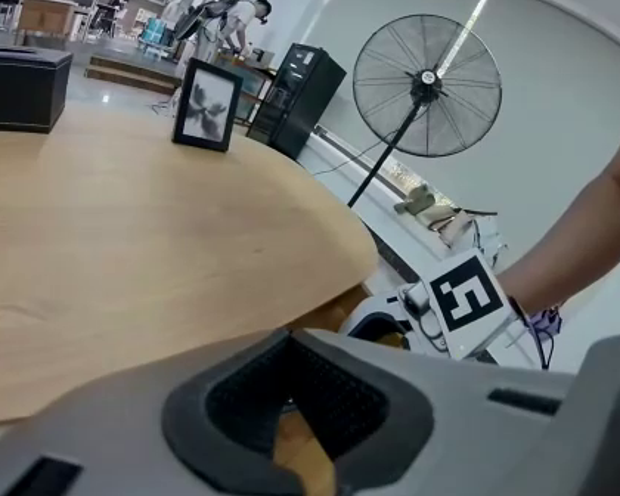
[request] So how much further back is pixel 414,176 than pixel 480,163, then?
[reply] about 31.2 cm
[request] What is the Euclidean distance between pixel 414,176 and pixel 259,111?
[reply] about 147.6 cm
[request] Estimate how far from the lens pixel 259,111 is.
[reply] about 177.5 cm
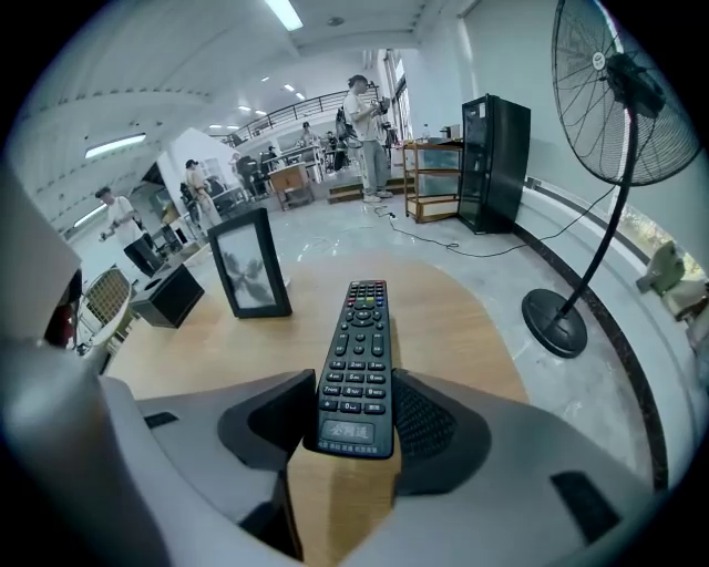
[request] What is the Euclidean distance between pixel 356,258 and the remote seen at 360,343?
[reply] about 23.6 cm
[request] Estimate how far from the lens the remote seen at 360,343 is.
[reply] about 11.5 cm
